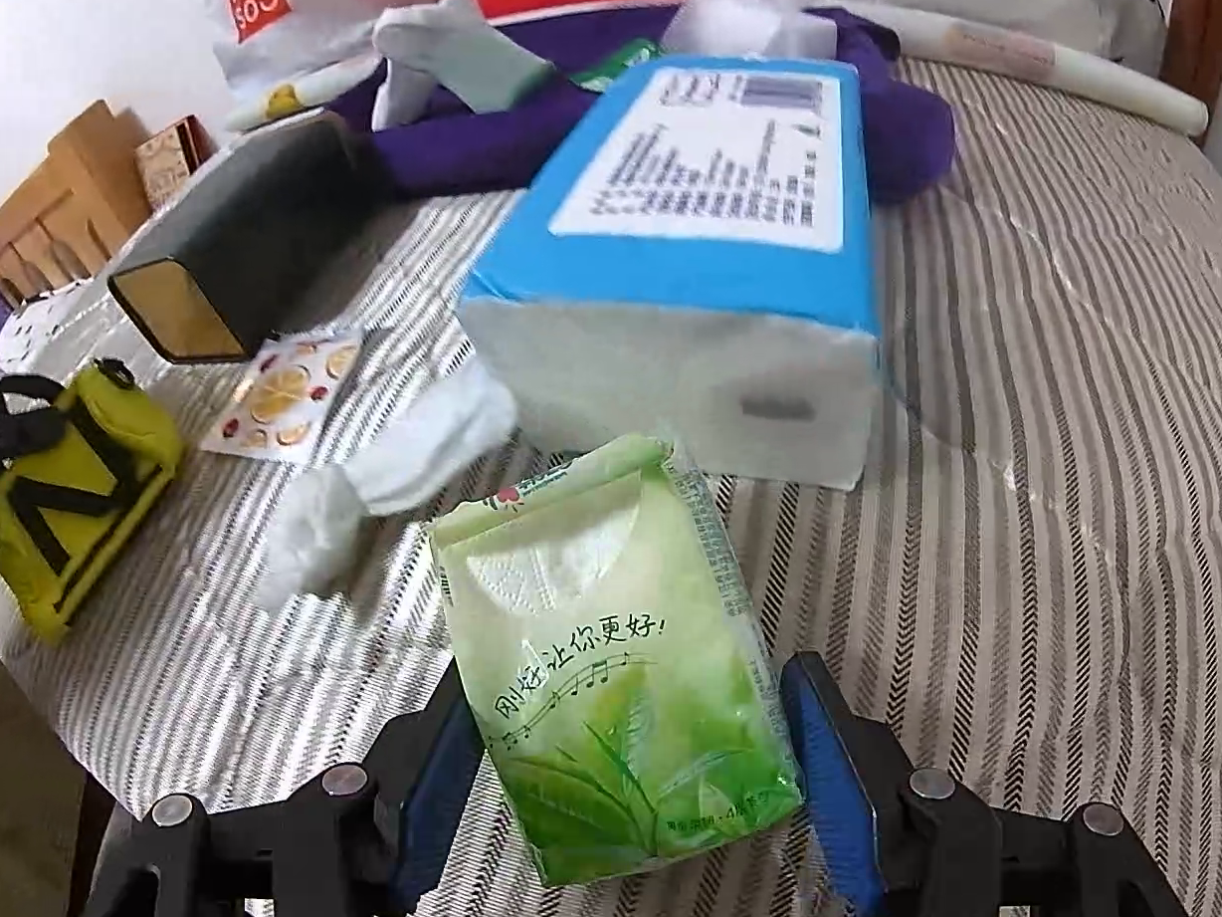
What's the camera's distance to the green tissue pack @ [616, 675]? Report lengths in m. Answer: roughly 0.100 m
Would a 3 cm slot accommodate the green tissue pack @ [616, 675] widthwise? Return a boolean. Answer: false
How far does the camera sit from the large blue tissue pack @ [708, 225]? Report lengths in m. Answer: roughly 0.119 m
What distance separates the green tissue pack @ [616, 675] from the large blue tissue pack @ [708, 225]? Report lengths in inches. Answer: roughly 3.6 in
